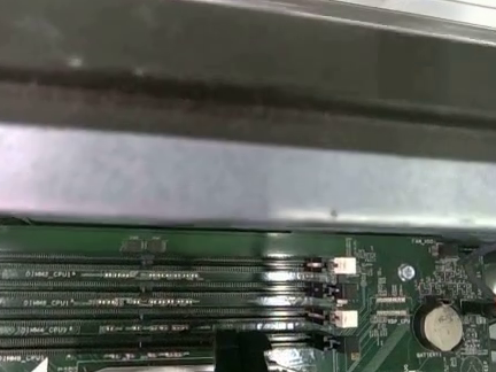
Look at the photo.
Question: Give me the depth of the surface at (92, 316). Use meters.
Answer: 0.169m.

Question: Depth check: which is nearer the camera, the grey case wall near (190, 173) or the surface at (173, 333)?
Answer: The grey case wall near (190, 173).

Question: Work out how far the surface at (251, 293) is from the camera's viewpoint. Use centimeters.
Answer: 18.8cm.

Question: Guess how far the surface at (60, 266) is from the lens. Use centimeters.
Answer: 16.7cm.

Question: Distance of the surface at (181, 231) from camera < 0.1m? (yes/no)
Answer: No.

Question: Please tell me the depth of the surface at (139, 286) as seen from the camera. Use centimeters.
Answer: 17.5cm.

